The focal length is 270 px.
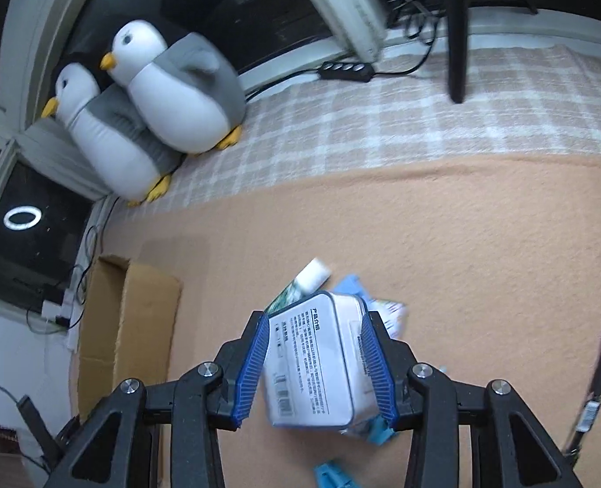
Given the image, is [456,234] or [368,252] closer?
[456,234]

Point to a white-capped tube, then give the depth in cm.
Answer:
(302, 284), 17.2 cm

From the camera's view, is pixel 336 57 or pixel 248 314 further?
pixel 336 57

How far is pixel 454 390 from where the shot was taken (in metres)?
0.058

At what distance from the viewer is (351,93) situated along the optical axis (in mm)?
237

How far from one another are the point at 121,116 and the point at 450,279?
43.0cm

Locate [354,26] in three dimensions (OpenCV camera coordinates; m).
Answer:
(0.051, -0.220, 0.203)

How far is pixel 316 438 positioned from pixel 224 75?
357mm

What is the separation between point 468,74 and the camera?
172 mm

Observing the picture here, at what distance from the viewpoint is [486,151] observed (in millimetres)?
147

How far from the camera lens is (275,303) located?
178mm

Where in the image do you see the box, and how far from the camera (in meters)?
(146, 330), 0.221 meters

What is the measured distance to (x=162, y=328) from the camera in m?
0.239

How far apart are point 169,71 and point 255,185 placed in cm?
16.3

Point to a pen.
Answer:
[600, 374]

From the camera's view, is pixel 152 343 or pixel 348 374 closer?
pixel 348 374

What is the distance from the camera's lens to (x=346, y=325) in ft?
0.356

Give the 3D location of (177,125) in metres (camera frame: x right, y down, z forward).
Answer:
(-0.146, -0.140, 0.274)

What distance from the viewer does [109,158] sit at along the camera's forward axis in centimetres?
32.5

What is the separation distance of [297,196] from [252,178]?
0.236 feet
